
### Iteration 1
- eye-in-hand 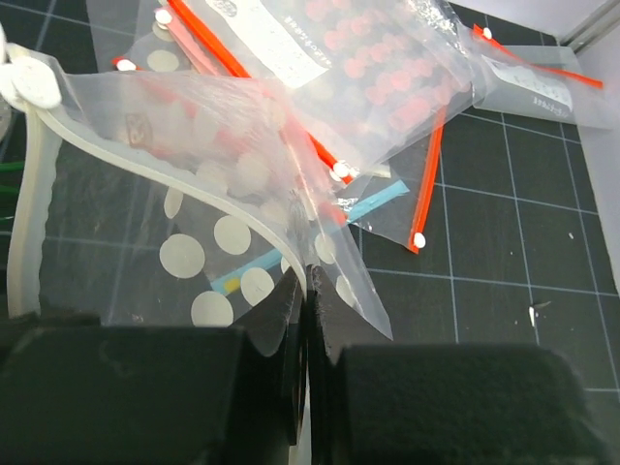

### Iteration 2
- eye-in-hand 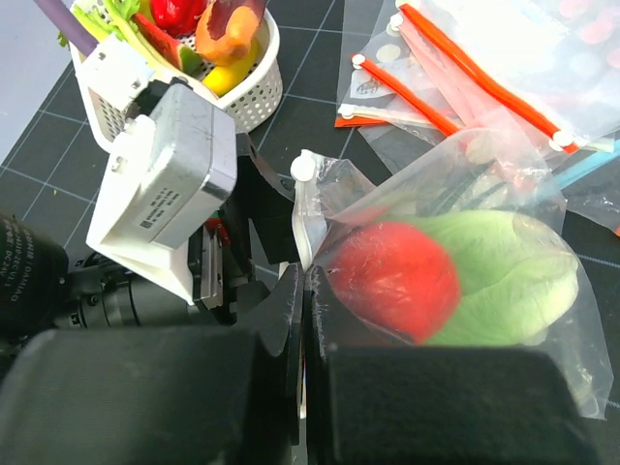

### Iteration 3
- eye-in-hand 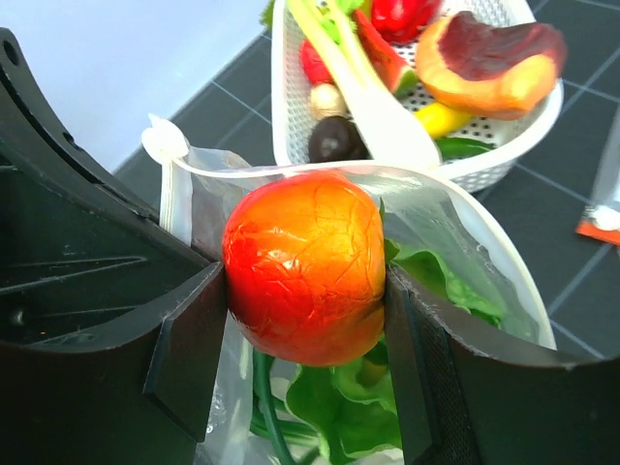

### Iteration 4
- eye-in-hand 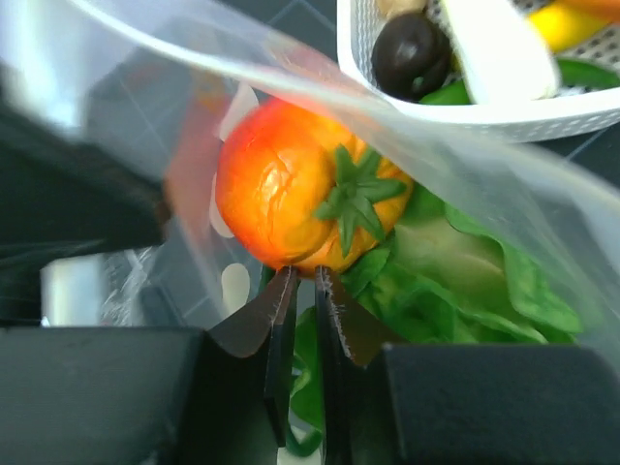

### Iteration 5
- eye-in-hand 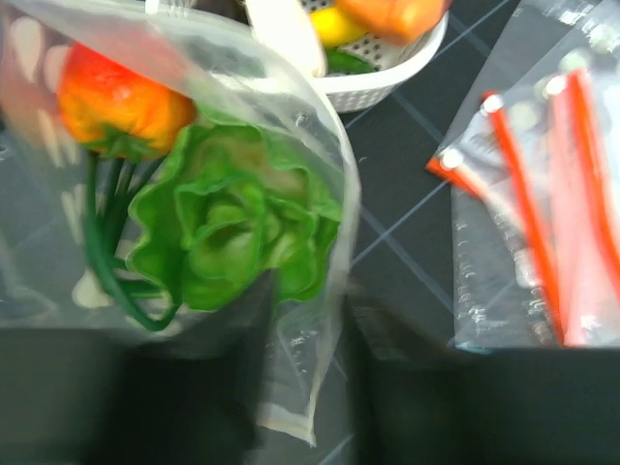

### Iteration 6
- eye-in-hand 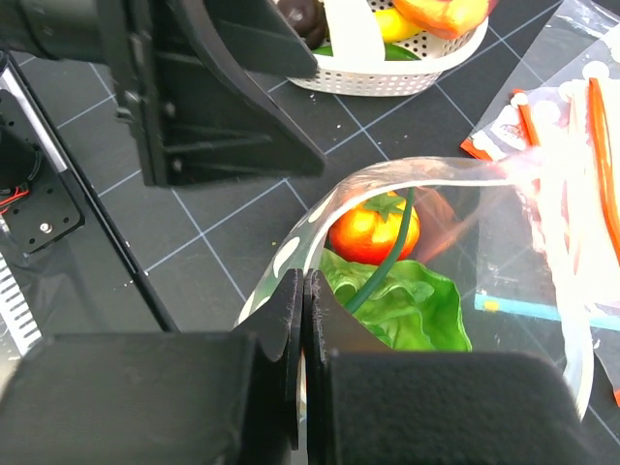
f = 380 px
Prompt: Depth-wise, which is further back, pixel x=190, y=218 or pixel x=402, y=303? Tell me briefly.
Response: Pixel x=190, y=218 is further away.

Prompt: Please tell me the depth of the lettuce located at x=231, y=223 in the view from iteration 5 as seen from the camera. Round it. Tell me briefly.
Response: Roughly 19 centimeters from the viewpoint.

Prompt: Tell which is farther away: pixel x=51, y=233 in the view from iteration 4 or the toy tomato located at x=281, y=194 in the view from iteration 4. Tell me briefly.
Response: The toy tomato located at x=281, y=194 in the view from iteration 4.

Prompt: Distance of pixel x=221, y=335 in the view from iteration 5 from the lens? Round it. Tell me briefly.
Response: The camera is 8 centimeters from pixel x=221, y=335 in the view from iteration 5.

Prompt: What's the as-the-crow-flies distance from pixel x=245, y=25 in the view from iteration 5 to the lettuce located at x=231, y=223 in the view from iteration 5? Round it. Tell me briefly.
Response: Just about 23 centimeters.

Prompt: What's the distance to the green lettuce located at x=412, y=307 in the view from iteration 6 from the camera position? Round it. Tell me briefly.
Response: About 27 centimeters.

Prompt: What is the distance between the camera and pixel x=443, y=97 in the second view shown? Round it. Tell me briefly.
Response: Maybe 41 centimeters.

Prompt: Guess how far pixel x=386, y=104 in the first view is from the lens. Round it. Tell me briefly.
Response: Around 43 centimeters.

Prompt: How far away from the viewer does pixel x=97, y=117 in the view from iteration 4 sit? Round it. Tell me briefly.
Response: Roughly 9 centimeters.

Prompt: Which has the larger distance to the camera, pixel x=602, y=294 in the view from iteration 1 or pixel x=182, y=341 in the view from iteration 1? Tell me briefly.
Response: Pixel x=602, y=294 in the view from iteration 1 is further away.

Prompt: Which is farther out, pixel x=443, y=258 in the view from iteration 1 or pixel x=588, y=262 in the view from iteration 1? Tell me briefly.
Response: Pixel x=588, y=262 in the view from iteration 1.

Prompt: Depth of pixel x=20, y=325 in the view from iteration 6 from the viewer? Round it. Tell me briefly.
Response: Maybe 38 centimeters.

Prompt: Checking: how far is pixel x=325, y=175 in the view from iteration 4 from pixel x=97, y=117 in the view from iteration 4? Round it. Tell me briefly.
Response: It's about 7 centimeters.

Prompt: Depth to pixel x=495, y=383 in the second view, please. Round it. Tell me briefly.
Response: About 3 centimeters.

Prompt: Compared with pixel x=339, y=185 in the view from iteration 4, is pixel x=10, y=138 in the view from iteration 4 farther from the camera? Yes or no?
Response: No

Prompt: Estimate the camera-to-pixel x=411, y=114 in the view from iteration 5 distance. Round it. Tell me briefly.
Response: Close to 37 centimeters.

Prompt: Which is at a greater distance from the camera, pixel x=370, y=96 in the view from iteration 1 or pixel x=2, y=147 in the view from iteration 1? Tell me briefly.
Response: Looks like pixel x=370, y=96 in the view from iteration 1.

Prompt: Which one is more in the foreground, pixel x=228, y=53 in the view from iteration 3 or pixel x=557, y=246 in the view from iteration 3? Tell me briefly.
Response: Pixel x=557, y=246 in the view from iteration 3 is closer.

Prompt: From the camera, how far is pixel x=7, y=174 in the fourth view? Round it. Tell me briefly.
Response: The depth is 7 centimeters.

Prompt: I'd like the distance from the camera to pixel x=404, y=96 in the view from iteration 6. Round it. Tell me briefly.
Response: Somewhere near 44 centimeters.

